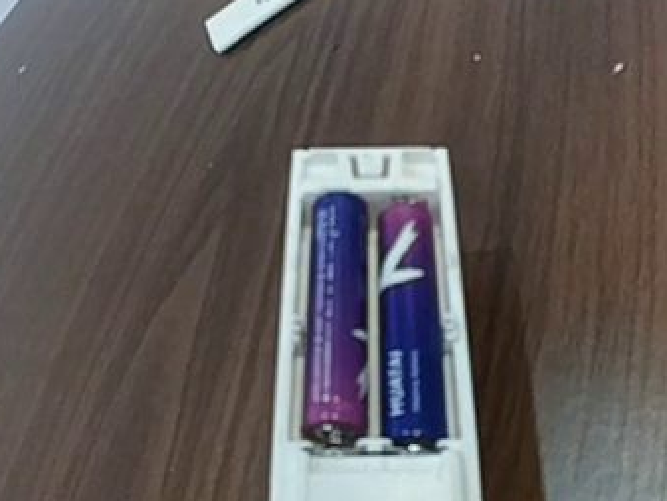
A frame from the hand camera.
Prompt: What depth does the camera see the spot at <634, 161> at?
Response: ~13.6cm

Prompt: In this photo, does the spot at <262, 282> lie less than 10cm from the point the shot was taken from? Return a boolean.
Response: false

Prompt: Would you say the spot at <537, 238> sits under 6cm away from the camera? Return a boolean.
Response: false

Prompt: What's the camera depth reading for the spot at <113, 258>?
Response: ~22.1cm

